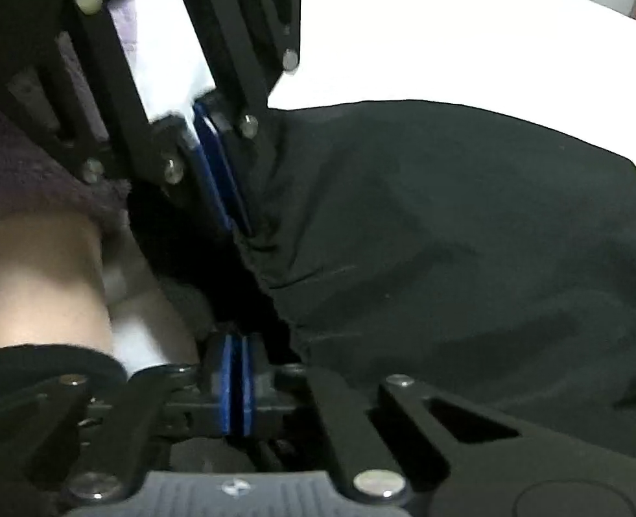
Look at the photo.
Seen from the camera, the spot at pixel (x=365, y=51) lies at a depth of 385 millimeters.
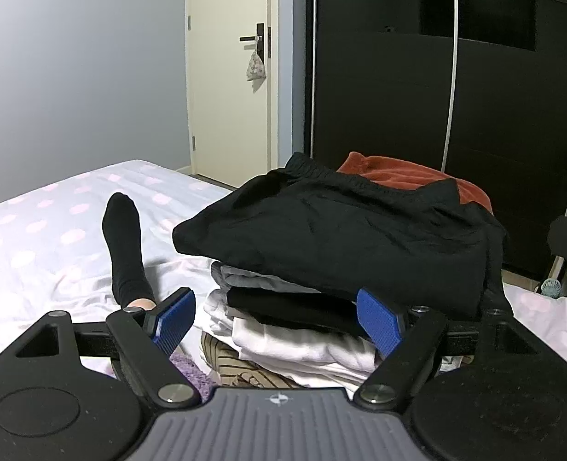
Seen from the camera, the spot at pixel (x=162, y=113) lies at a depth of 2080 millimeters.
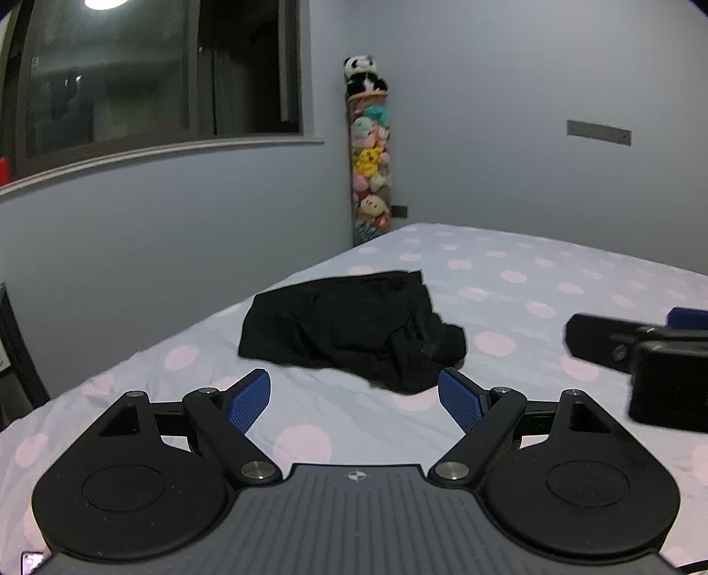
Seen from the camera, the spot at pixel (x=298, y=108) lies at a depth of 1722 millimeters.
